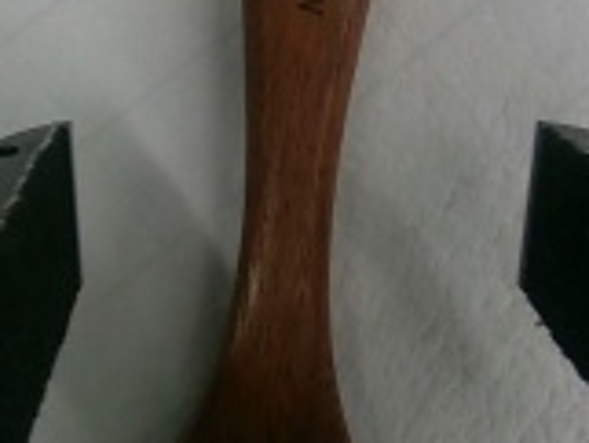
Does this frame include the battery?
No.
Distance of pixel (x=481, y=162) from the lens? Use centimetres.
12.0 cm.
Compute the depth of the reddish-brown wooden spatula in camera coordinates. Use centimetres.
10.8 cm.
